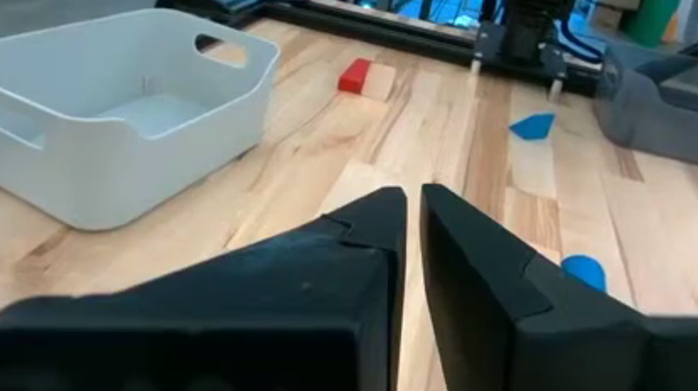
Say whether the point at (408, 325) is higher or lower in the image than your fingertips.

Lower

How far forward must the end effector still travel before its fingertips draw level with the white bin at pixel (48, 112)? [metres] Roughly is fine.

0.18 metres

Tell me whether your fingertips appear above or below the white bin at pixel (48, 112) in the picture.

Below

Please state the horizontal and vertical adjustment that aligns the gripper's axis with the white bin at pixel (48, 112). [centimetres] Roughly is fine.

Left 18 centimetres and down 4 centimetres

